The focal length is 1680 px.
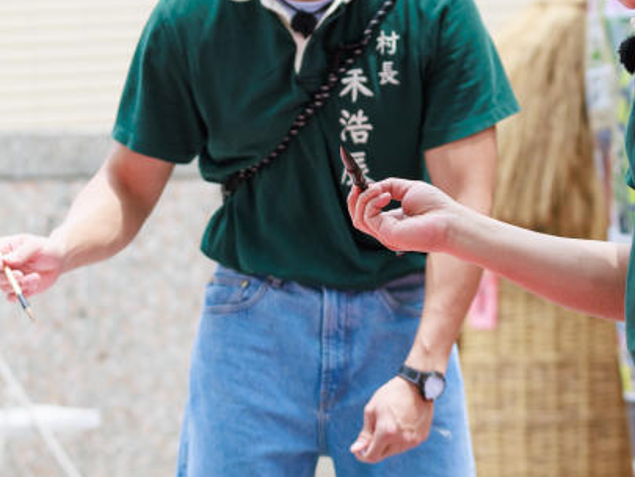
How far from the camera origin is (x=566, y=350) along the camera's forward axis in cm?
705

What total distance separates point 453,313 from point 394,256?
199 millimetres

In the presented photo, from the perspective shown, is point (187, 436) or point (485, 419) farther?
point (485, 419)

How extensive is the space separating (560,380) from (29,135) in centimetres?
335

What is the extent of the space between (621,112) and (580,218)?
1.15 m

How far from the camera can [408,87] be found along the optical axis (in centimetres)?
337

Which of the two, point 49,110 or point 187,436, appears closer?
point 187,436

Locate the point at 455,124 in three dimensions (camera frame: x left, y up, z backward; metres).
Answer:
(-0.28, 0.23, -3.36)

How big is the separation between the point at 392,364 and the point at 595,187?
3.63 metres

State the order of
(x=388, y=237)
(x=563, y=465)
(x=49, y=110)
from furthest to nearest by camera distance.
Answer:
(x=49, y=110), (x=563, y=465), (x=388, y=237)

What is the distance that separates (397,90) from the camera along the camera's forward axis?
133 inches

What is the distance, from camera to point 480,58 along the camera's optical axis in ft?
11.1

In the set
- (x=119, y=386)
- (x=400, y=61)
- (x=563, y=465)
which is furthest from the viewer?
(x=119, y=386)

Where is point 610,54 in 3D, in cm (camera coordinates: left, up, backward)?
(-103, 65, -588)

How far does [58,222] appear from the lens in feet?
28.9

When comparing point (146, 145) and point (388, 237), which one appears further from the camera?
point (146, 145)

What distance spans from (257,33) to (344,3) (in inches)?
7.6

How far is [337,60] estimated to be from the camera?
3357 mm

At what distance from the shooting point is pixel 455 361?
349 centimetres

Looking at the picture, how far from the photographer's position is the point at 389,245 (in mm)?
2678

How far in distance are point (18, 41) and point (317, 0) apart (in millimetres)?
8024

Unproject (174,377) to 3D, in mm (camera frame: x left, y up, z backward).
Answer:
(769, -747, -9158)

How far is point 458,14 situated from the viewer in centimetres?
340
